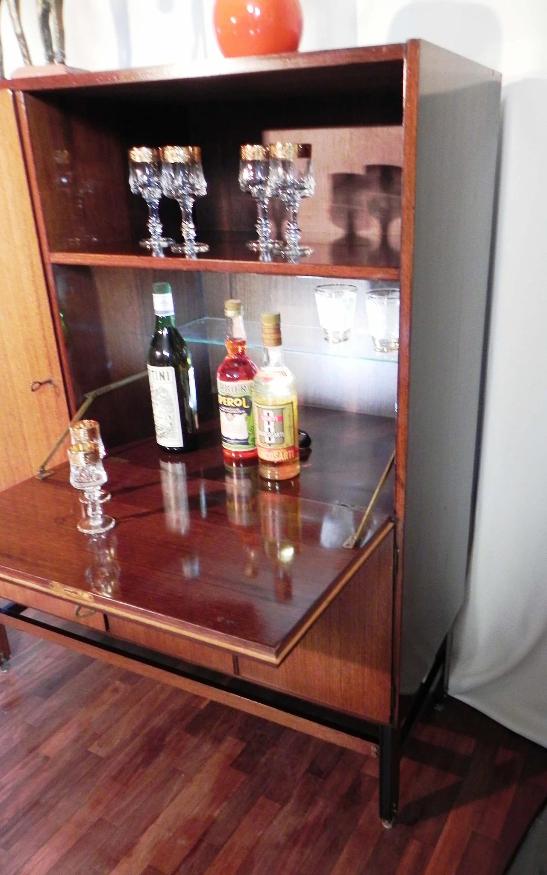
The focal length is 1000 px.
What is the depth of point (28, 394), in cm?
187.7
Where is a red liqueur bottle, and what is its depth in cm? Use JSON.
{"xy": [235, 389], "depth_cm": 173.9}
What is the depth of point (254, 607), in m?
1.37
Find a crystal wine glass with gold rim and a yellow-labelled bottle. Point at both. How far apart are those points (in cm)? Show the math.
Crystal wine glass with gold rim: at (292, 187), depth ≈ 161.1 cm
Yellow-labelled bottle: at (276, 408), depth ≈ 167.4 cm
Gap across the image ≈ 35.3 cm
Depth gap = 167.4 - 161.1 = 6.3 cm
Distance = √(gap across the image² + depth gap²) = √(35.3² + 6.3²) = 35.9 cm
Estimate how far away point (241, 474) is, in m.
1.76
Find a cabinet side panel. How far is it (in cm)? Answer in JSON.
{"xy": [445, 340], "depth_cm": 160.9}
